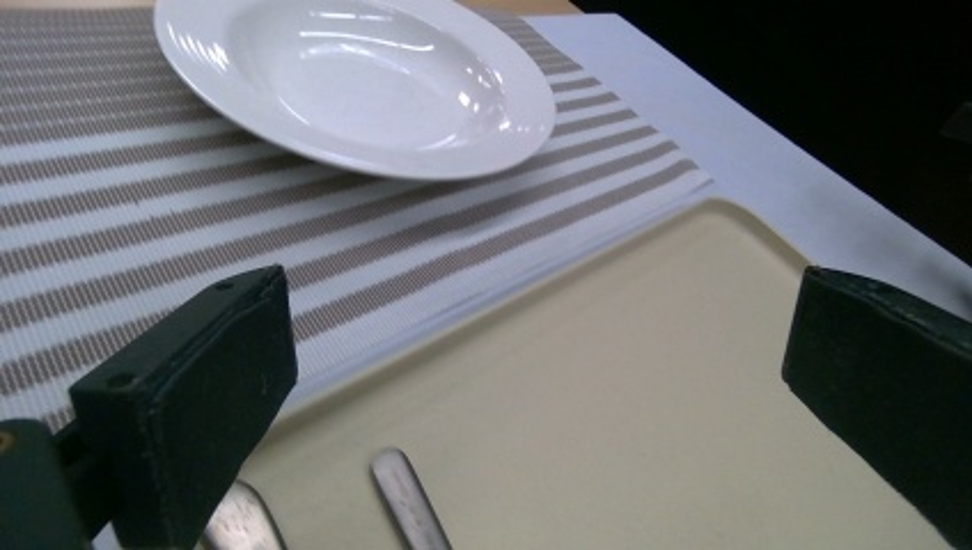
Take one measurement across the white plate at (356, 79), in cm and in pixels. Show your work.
Physical size ≈ 19.5 cm
Opposite edges: (193, 90), (549, 90)
Apparent size = 549 - 193 = 356 px
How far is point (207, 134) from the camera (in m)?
0.242
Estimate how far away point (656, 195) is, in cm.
34.3
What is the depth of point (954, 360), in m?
0.063
